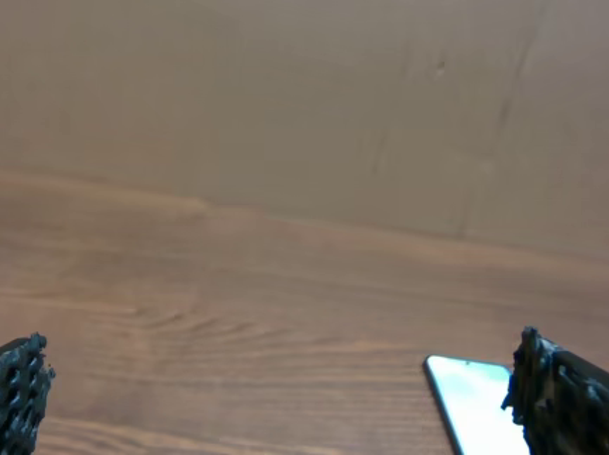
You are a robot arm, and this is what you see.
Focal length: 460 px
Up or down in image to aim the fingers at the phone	Down
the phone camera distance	374 millimetres
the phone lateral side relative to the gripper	Right
